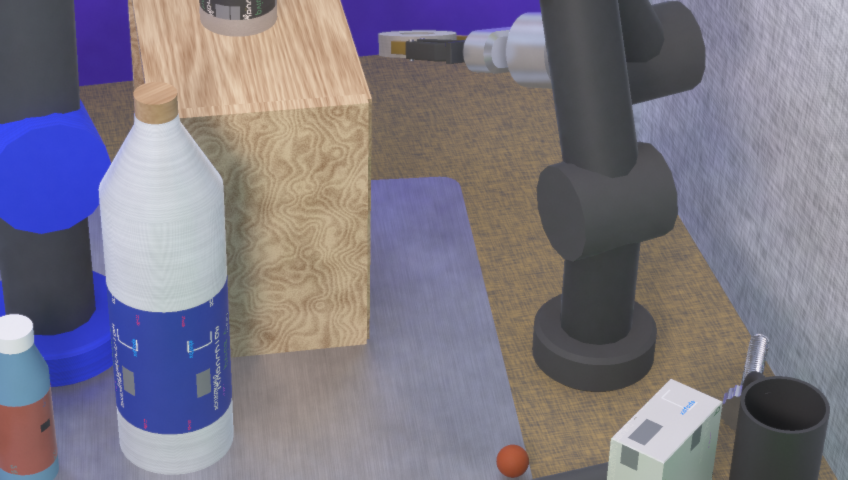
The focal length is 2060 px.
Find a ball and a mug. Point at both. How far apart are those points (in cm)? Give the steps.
Ball: at (512, 461), depth ≈ 155.3 cm
Mug: at (780, 413), depth ≈ 155.5 cm
Difference in the image plane ≈ 20.5 cm
Depth difference = 155.5 − 155.3 = 0.2 cm
Straight-line distance = √(difference in the image plane² + depth difference²) = √(20.5² + 0.2²) = 20.5 cm
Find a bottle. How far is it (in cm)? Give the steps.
Location: (167, 292)
Edge pixels: (106, 280), (226, 275)
Size in the image = √((226 − 106)² + (280 − 275)²) = 120 px
Real size ≈ 8.6 cm
Depth = focal length × real size ÷ size in the image = 2060 × 8.6 ÷ 120 = 147.6 cm
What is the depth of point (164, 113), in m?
1.413
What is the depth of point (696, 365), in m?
1.687
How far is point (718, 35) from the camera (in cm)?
196.5
